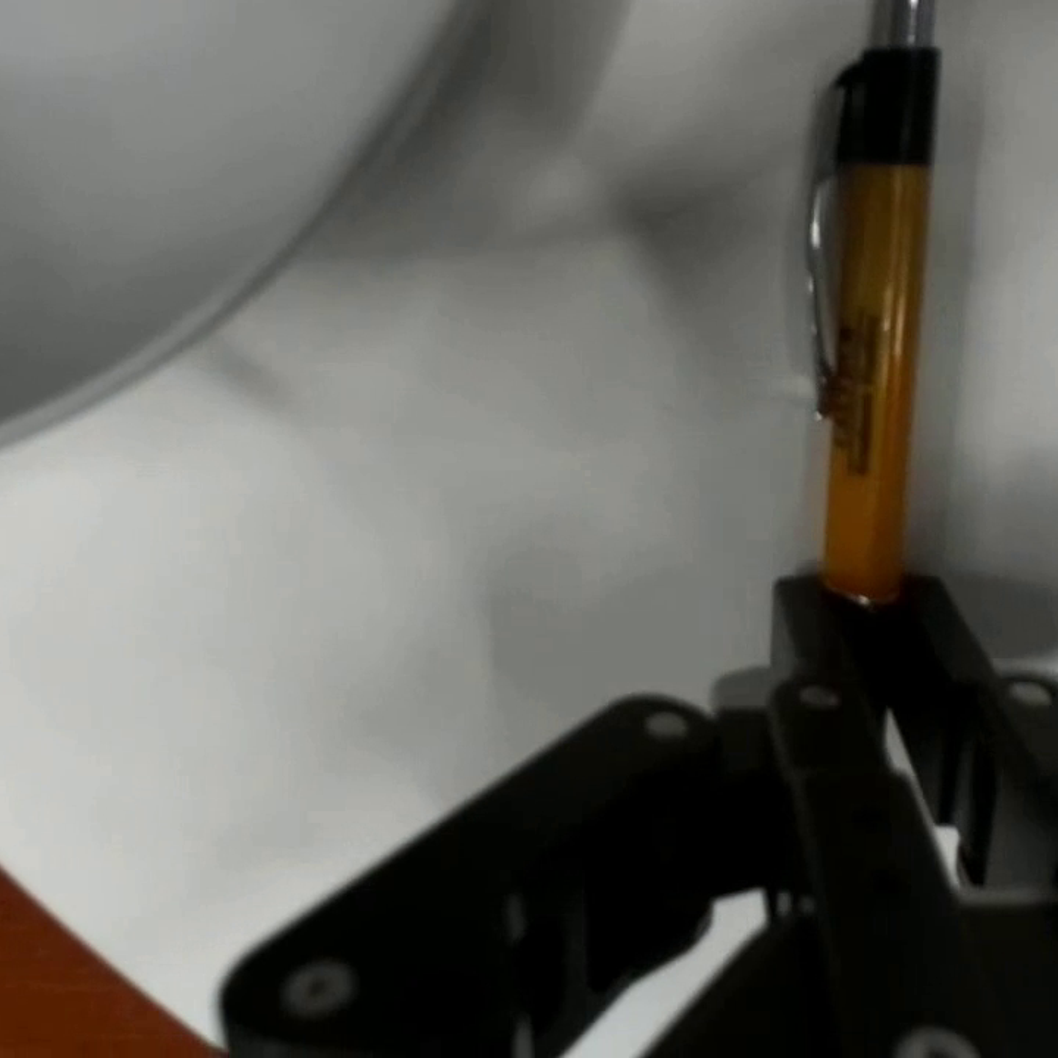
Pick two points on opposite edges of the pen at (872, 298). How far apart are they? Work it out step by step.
Physical span ≈ 1.6 cm
Opposite edges: (811, 295), (922, 302)
Span in the image = √((922 − 811)² + (302 − 295)²) = 111 px
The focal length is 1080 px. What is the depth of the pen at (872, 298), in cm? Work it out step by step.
Distance from the camera = focal length × physical span / span in the image = 1080 × 1.6 / 111 = 15.6 cm
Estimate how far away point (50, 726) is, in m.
0.185
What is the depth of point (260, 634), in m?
0.179
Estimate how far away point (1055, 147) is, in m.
0.151
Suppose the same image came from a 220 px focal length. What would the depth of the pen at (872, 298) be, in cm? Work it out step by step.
Distance from the camera = focal length × physical span / span in the image = 220 × 1.6 / 111 = 3.2 cm
